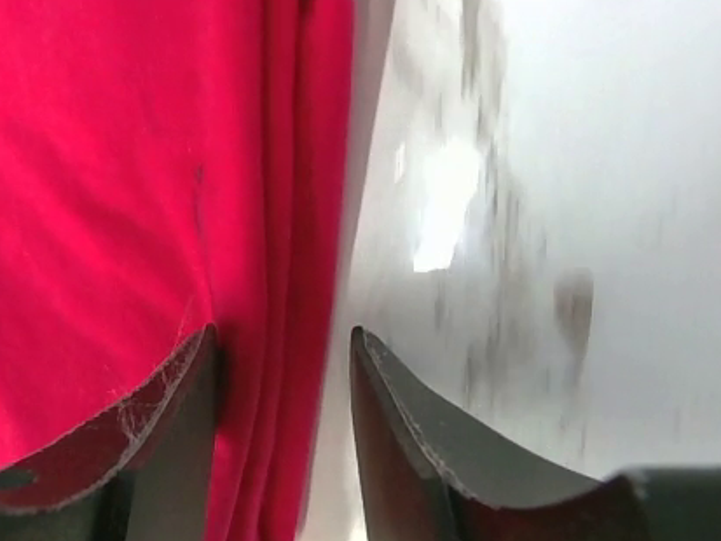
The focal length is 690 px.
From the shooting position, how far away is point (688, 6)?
4.55 inches

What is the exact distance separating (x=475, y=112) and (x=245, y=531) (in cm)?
10.2

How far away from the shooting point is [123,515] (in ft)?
0.220

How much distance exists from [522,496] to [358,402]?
72mm

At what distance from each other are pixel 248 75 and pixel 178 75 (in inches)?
0.82

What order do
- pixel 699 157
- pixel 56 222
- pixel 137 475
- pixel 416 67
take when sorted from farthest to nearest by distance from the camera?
pixel 56 222, pixel 416 67, pixel 699 157, pixel 137 475

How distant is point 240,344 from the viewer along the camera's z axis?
0.459 ft

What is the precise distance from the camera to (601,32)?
0.122 meters

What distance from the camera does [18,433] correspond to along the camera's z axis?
0.186 metres

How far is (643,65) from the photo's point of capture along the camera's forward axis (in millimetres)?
120

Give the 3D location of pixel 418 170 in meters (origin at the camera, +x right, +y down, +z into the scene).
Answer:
(0.012, -0.021, 0.142)

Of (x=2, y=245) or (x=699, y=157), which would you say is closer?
(x=699, y=157)

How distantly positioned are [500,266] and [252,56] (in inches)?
2.48

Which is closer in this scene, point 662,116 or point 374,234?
point 662,116

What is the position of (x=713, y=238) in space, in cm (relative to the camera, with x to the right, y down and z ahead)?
(5.9, -0.5, 12.0)

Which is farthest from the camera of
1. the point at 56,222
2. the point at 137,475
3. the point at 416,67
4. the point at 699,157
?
the point at 56,222

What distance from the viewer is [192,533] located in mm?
110

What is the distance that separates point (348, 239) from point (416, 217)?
0.68 inches

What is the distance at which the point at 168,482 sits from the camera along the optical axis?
0.293ft

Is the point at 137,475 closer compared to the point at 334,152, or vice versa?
the point at 137,475

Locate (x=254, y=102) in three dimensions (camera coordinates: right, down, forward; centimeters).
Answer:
(-2.1, -3.3, 13.0)

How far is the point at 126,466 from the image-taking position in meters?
0.078
